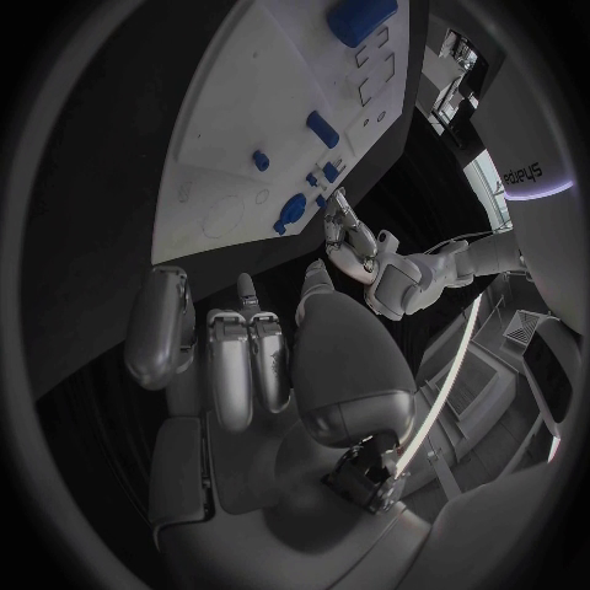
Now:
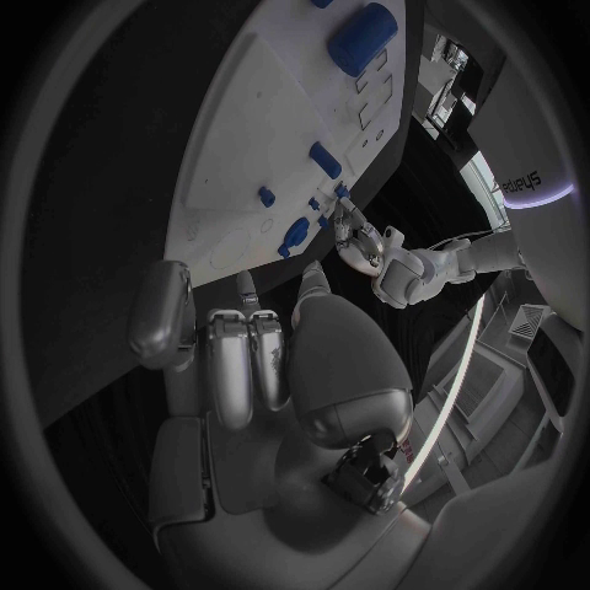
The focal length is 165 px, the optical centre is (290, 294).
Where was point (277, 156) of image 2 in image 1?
[273, 120]
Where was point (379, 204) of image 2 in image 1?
[379, 194]
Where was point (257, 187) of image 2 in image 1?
[252, 150]
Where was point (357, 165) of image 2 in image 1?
[357, 145]
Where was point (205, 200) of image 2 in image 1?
[198, 158]
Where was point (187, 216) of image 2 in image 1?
[180, 176]
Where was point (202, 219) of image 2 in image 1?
[195, 180]
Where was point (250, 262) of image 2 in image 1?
[244, 235]
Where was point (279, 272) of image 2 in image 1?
[275, 250]
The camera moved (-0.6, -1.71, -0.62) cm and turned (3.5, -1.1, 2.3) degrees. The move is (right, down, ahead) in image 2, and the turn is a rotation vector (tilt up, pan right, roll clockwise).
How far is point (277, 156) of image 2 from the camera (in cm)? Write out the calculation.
Match in image 1: (273, 120)
Lens distortion: too large to triangulate
Depth ≈ 13.3 cm
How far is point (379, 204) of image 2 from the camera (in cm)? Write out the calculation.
Match in image 1: (379, 194)
Lens distortion: too large to triangulate
Depth ≈ 123.5 cm
